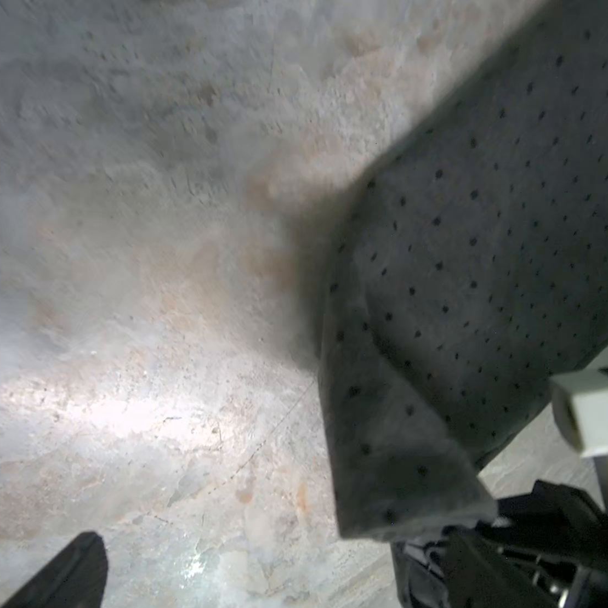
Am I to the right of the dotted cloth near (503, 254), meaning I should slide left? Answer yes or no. No.
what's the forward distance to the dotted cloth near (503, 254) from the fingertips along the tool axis Roughly 17.5 centimetres.
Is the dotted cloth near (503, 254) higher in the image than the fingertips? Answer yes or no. Yes.
